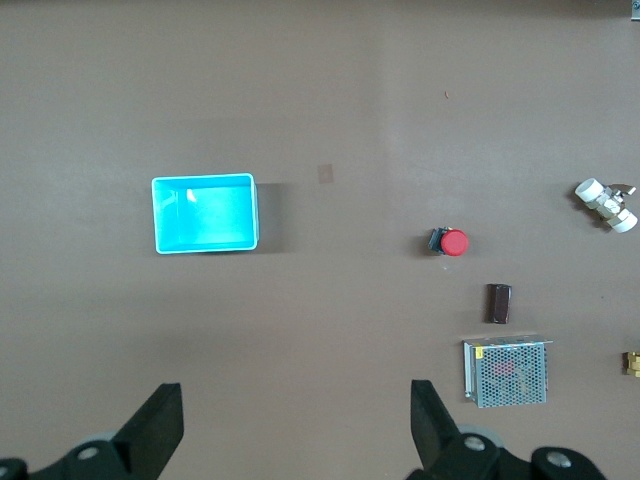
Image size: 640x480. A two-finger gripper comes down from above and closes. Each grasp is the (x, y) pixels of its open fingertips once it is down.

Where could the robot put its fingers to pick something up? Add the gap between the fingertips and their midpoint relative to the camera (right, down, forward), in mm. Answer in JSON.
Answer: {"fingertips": [[445, 261], [451, 223]], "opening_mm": 58, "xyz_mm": [186, -3, 576]}

